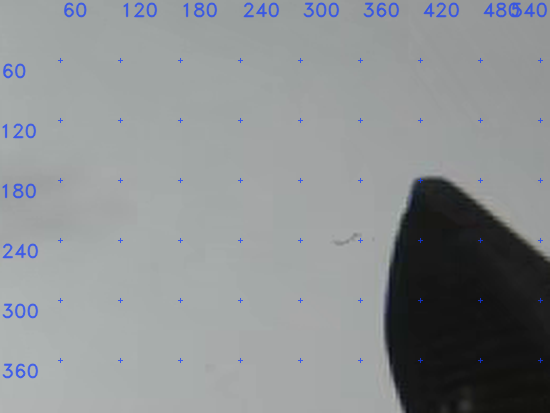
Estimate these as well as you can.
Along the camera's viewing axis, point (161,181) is 38.0 centimetres out.
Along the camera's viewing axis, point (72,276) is 35.9 centimetres out.
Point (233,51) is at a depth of 41.3 centimetres.
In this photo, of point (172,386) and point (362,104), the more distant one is point (362,104).
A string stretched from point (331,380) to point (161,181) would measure 9.1 centimetres.
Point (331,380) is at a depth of 34.8 centimetres.
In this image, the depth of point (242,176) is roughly 38.4 centimetres.
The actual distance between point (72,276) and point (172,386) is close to 5.1 centimetres.
